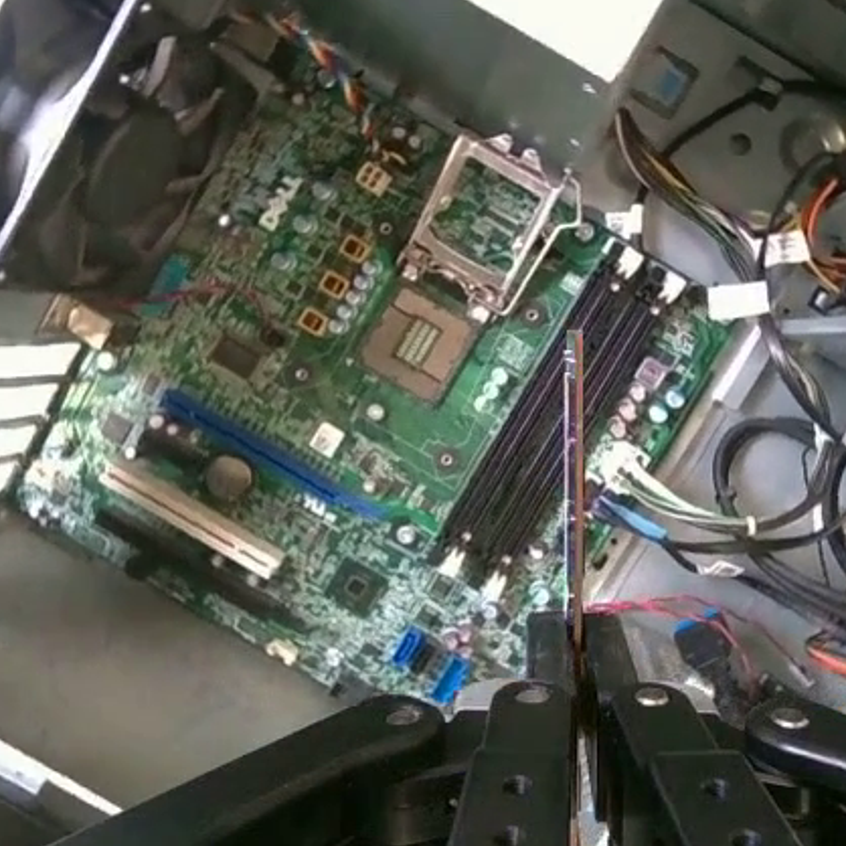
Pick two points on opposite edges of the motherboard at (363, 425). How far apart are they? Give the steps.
Physical size ≈ 24.7 cm
Edges: (242, 636), (517, 157)
Size in pixels = √((517 - 242)² + (636 - 157)²) = 552 px
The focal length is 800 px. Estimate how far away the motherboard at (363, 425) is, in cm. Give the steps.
Distance = focal length × physical size / size in pixels = 800 × 24.7 / 552 = 35.8 cm
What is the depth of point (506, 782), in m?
0.090
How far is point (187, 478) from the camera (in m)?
0.360
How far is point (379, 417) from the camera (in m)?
0.357
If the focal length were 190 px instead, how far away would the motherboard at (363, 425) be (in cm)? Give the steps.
Distance = focal length × physical size / size in pixels = 190 × 24.7 / 552 = 8.5 cm
